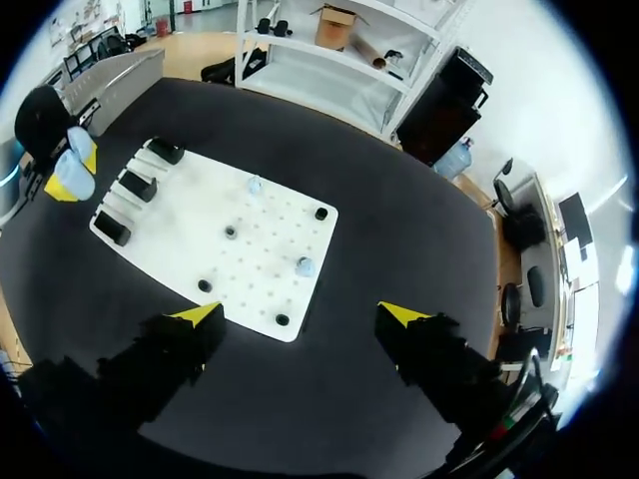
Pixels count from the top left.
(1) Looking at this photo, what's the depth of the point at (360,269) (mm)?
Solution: 235
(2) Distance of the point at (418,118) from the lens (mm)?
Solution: 1153
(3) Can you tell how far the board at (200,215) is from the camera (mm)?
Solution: 210
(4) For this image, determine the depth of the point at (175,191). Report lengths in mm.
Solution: 212
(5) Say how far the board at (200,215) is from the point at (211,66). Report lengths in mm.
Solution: 1889
